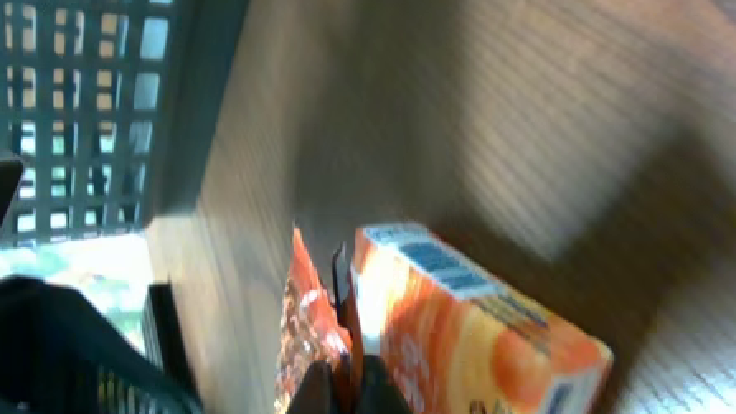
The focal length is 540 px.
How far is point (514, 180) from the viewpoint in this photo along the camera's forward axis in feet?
0.47

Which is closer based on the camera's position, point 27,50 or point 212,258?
point 27,50

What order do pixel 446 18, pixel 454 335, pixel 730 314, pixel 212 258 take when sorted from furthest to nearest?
1. pixel 212 258
2. pixel 446 18
3. pixel 454 335
4. pixel 730 314

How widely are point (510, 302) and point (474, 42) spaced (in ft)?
0.24

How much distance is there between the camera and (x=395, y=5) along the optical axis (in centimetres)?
18.7

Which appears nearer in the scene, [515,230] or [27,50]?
[515,230]

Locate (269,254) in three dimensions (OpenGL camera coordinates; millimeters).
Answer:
(-53, -26, -287)

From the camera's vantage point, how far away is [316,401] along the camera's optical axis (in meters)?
0.08

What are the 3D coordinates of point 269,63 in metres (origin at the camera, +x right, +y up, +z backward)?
(-0.053, 0.078, -0.286)

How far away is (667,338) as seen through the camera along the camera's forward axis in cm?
10.9

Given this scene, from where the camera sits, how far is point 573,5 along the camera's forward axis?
0.415 feet

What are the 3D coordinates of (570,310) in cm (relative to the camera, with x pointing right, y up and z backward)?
(4.7, -2.4, -12.7)

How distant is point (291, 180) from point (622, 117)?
0.17 meters

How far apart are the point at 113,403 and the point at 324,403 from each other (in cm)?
15.2

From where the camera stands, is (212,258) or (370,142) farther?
(212,258)

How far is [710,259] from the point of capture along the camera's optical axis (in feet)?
0.34

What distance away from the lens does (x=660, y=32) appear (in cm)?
11.0

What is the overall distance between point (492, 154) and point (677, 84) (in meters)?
0.05

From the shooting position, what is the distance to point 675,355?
10.7 centimetres

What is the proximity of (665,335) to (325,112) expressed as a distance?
0.519 ft

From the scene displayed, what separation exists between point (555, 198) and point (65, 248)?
98.4 cm

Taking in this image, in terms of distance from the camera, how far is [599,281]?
0.12 m

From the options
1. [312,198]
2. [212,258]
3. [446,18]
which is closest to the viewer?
[446,18]
